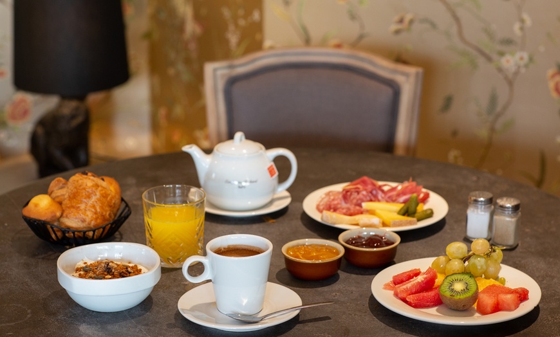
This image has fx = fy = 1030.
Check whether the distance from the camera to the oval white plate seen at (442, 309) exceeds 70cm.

yes

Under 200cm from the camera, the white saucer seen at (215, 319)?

yes

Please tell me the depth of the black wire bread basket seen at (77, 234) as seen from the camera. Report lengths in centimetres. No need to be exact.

144cm

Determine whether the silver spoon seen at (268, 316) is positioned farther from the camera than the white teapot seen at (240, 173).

no

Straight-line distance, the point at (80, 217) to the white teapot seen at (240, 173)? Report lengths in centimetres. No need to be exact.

27cm

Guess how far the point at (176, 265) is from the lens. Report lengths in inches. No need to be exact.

56in

